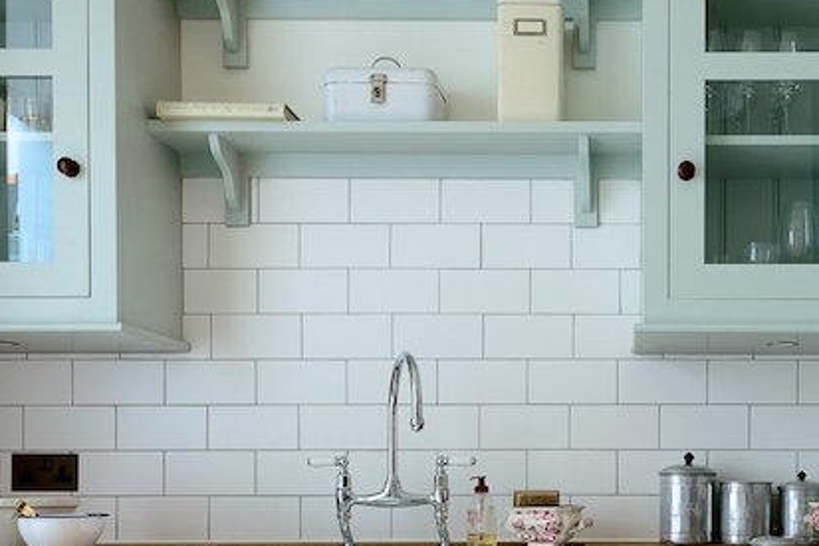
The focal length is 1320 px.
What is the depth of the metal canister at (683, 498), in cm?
265.3
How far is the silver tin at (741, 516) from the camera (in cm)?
266.8
